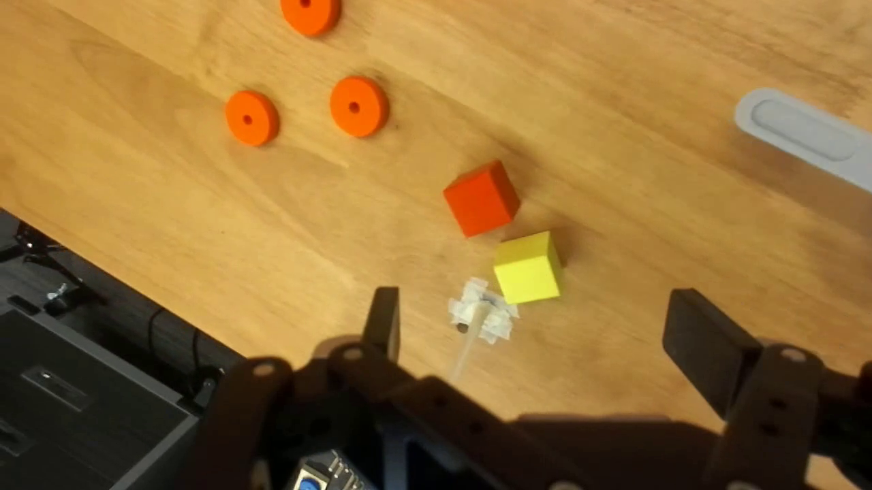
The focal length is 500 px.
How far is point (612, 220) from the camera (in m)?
0.30
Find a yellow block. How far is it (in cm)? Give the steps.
Location: (528, 275)
Edges: (519, 237), (535, 300)
Size in pixels = √((535 − 519)² + (300 − 237)²) = 65 px
True size ≈ 4.1 cm
Depth = focal length × true size ÷ size in pixels = 500 × 4.1 ÷ 65 = 31.5 cm
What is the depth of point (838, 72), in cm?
23.6
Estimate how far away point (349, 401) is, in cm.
11.0
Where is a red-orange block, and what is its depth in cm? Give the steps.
Location: (481, 203)
Edges: (453, 215), (513, 185)
Size in pixels = √((513 − 453)² + (215 − 185)²) = 67 px
True size ≈ 4.0 cm
Depth = focal length × true size ÷ size in pixels = 500 × 4.0 ÷ 67 = 29.9 cm
